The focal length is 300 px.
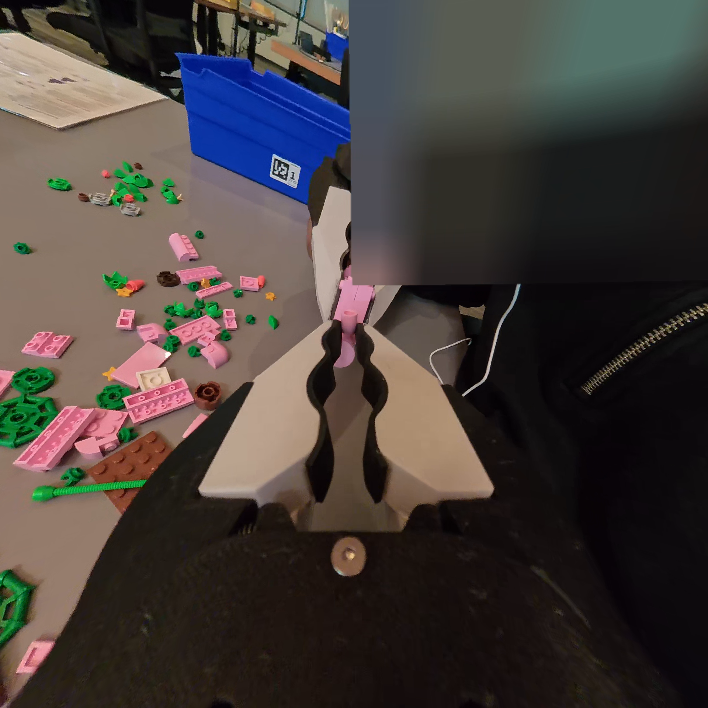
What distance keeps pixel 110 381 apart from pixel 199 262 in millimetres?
143

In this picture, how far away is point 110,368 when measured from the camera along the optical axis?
183 millimetres

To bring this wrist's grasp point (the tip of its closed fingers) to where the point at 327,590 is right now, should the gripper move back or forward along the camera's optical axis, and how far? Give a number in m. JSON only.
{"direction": "back", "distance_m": 0.107}

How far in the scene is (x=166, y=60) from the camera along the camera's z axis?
1.635m

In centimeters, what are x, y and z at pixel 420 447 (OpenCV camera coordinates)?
(1.7, 2.3, 7.4)

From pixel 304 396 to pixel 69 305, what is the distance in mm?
219

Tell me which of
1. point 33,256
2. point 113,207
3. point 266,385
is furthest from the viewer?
point 113,207

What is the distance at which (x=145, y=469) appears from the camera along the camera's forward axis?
15.6cm

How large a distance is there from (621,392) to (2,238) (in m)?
0.432

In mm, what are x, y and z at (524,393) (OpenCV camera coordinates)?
(130, 30, 226)

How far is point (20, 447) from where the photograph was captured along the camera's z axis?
0.146 metres

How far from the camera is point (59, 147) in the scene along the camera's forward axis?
31.9cm

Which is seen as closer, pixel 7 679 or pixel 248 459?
pixel 248 459

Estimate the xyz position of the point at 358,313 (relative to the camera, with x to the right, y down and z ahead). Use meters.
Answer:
(0.003, -0.022, 0.160)

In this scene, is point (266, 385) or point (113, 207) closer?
point (266, 385)

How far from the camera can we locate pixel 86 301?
211mm

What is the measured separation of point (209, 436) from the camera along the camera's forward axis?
0.076 metres

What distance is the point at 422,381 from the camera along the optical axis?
0.315ft

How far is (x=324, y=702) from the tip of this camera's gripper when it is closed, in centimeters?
12.9

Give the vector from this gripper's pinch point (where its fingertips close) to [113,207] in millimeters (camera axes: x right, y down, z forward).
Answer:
(-233, -128, 135)

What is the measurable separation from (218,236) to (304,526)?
29.2 cm

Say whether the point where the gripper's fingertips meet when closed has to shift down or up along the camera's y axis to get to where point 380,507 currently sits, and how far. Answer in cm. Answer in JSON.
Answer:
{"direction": "down", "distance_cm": 11.3}

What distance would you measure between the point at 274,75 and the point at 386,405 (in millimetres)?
652

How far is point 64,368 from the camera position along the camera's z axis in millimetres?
176

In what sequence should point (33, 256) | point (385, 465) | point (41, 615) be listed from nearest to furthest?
point (385, 465)
point (41, 615)
point (33, 256)

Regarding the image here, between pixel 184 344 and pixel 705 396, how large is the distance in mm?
298

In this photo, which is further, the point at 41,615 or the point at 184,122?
the point at 184,122
